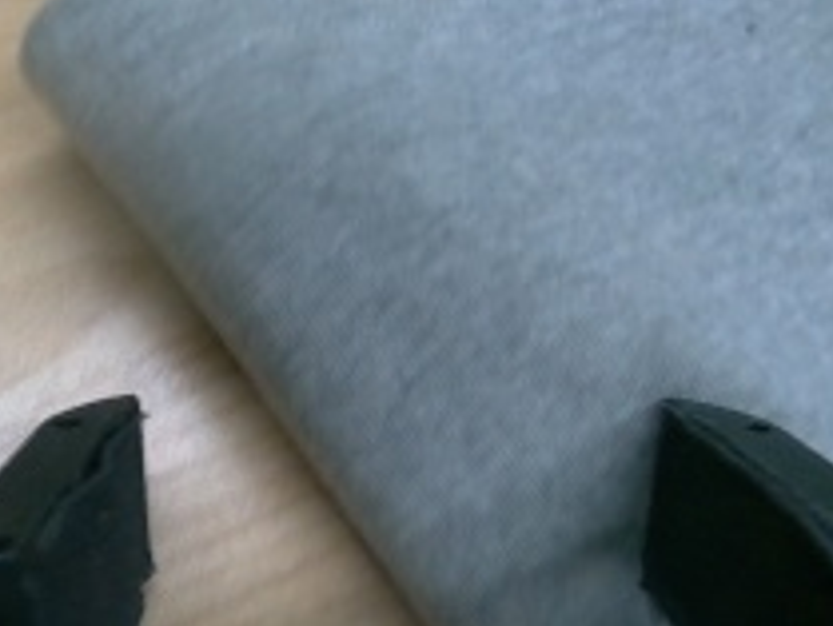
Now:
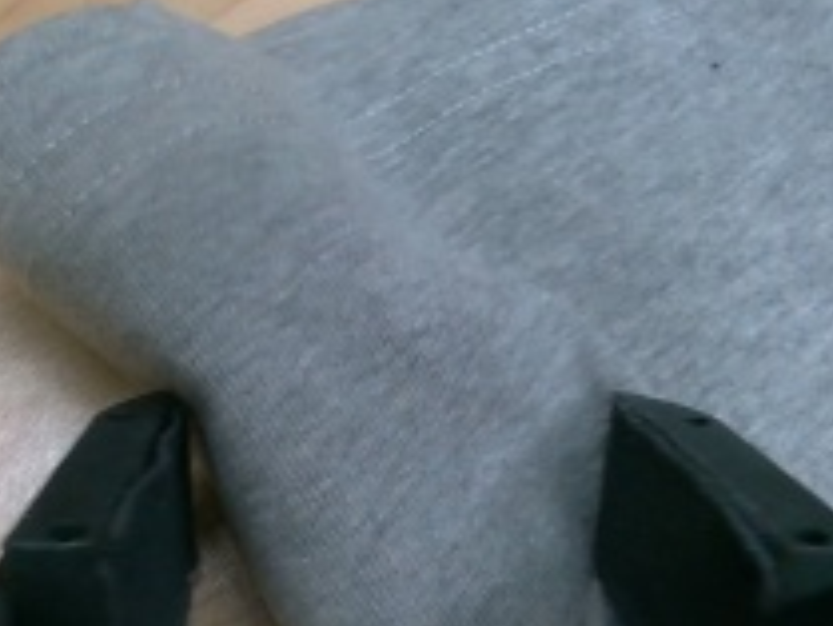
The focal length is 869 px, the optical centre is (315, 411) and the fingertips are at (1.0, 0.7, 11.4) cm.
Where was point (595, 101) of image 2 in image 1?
[650, 44]
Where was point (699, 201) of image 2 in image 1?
[740, 134]
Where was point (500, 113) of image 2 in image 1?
[568, 42]
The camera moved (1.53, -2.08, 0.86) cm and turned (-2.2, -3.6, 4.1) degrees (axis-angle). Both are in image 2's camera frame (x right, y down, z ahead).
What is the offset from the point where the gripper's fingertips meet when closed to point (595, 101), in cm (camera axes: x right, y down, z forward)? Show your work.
In image 1: (650, 44)
Lens distortion: small
Without the rotation = (650, 44) rotated by (2.2, 3.6, -4.1) degrees = (691, -32)
Disparity in y = -32 - 101 = -133 px
Pixels from centre = -32 - 411 = -443 px
Depth = (focal length * move down - pixels from centre * move ahead) / disparity = (869 * (-2.08) - (-443) * 0.86) / (-133) = (-1807.52 - (-380.98)) / (-133) = -1426.54 / (-133) = 10.7 cm
Right of the camera = (x - centre x) * depth / focal length = (595 - 315) * 10.7 / 869 = 3.4 cm
Down from the camera = (y - centre y) * depth / focal length = (101 - 411) * 10.7 / 869 = -3.8 cm
Offset = (right, down, depth) - fingertips = (3.4, -3.8, 10.7) - (1.0, 0.7, 11.4) = (2.4, -4.5, -0.7) cm
Would the fingertips close on that exact spot? no
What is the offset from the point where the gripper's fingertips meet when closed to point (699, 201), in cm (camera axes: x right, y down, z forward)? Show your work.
In image 1: (740, 134)
Lens distortion: small
Without the rotation = (740, 134) rotated by (2.2, 3.6, -4.1) degrees = (793, 54)
Disparity in y = 54 - 201 = -147 px
Pixels from centre = 54 - 411 = -357 px
Depth = (focal length * move down - pixels from centre * move ahead) / disparity = (869 * (-2.08) - (-357) * 0.86) / (-147) = (-1807.52 - (-307.02)) / (-147) = -1500.5 / (-147) = 10.2 cm
Right of the camera = (x - centre x) * depth / focal length = (699 - 315) * 10.2 / 869 = 4.5 cm
Down from the camera = (y - centre y) * depth / focal length = (201 - 411) * 10.2 / 869 = -2.5 cm
Offset = (right, down, depth) - fingertips = (4.5, -2.5, 10.2) - (1.0, 0.7, 11.4) = (3.5, -3.2, -1.2) cm
Would the fingertips close on that exact spot? no
